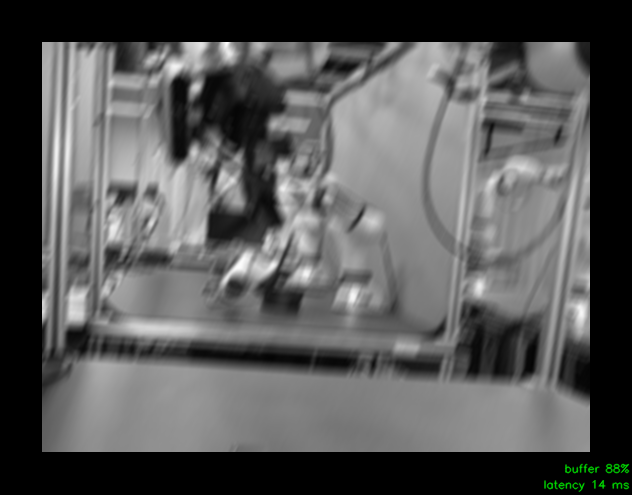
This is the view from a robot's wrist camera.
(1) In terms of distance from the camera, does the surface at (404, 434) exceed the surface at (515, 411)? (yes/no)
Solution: no
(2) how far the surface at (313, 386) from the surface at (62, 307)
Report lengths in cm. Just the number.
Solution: 59
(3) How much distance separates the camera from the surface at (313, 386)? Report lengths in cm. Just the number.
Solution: 149
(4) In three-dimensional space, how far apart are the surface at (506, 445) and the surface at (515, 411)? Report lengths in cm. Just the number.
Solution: 26
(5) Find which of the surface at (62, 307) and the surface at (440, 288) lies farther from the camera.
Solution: surface at (440, 288)
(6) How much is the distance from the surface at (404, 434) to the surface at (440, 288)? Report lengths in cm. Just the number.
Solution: 134
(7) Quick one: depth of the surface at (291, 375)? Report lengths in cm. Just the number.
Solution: 157
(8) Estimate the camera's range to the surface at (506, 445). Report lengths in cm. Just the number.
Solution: 117
